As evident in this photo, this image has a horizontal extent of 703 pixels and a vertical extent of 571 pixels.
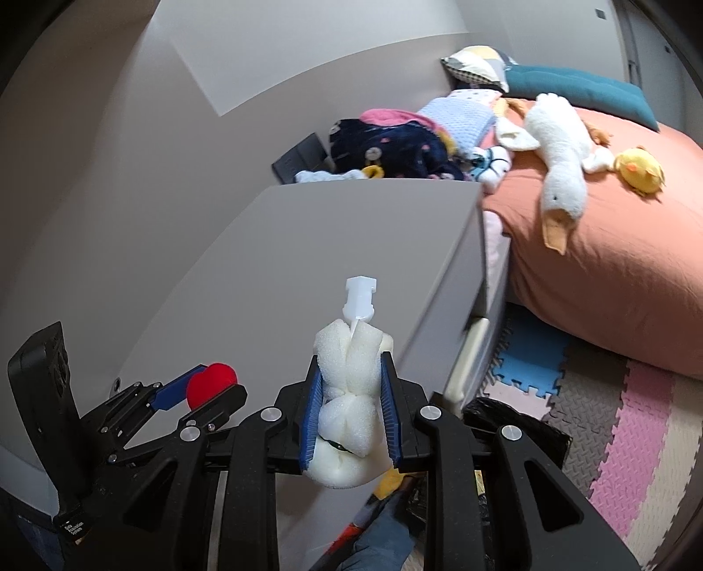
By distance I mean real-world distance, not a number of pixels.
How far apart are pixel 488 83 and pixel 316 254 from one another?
1.660 meters

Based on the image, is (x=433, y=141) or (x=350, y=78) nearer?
(x=433, y=141)

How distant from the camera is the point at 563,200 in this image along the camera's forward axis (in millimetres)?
472

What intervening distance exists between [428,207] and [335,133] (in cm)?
45.5

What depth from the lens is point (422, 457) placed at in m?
0.063

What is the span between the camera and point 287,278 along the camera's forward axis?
33.6 centimetres

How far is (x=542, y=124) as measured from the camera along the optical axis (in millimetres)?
605

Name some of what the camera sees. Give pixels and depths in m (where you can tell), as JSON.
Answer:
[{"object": "white goose plush", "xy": [560, 158], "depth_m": 0.536}, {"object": "yellow chick plush", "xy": [639, 169]}, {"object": "heart", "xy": [212, 383], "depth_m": 0.158}, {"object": "orange cover", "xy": [615, 264]}, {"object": "black bag", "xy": [514, 422]}]

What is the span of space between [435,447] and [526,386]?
93.7 cm

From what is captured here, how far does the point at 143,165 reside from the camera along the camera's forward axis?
1.186ft

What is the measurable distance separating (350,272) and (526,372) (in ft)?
2.732

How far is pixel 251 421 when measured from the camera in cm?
7.3

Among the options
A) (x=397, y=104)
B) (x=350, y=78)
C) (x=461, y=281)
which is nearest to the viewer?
(x=461, y=281)

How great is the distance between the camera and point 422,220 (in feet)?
0.986

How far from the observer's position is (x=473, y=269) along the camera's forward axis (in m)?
0.354

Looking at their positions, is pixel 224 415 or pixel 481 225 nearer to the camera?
pixel 224 415

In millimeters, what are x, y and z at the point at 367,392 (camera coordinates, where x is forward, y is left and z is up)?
(107, -6, -40)

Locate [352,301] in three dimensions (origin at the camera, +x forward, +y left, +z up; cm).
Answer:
(15.2, 0.0, -0.3)
